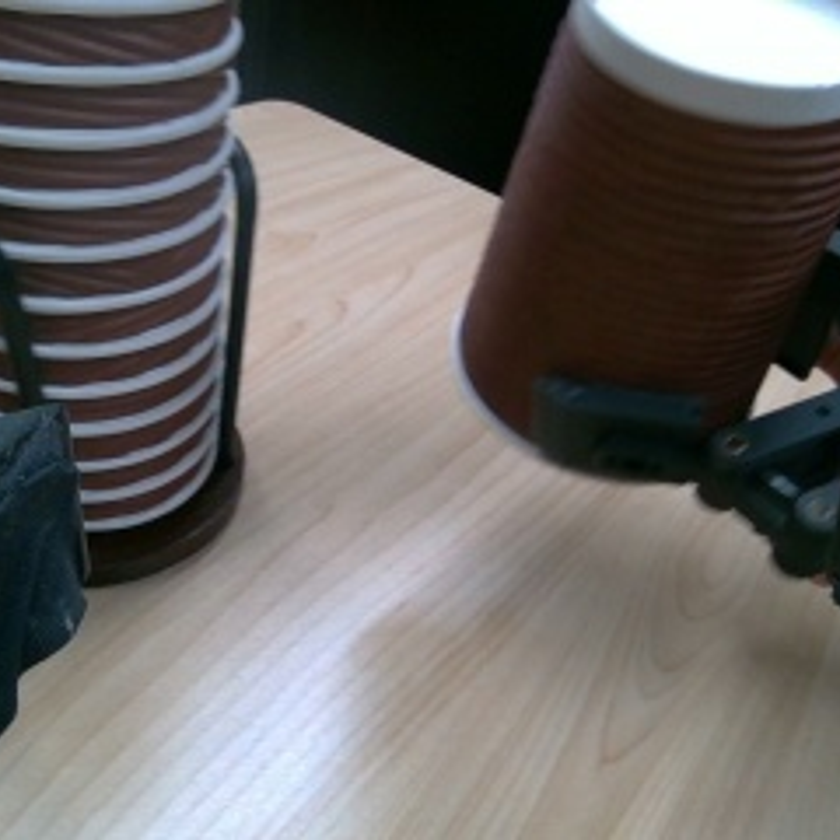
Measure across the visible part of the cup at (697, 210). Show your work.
Real span ≈ 7.9 cm
Opposite edges: (520, 144), (821, 257)
Span in pixels = √((821 - 520)² + (257 - 144)²) = 322 px
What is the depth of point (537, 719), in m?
0.241
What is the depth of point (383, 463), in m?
0.320
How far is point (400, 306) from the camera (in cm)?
42.2
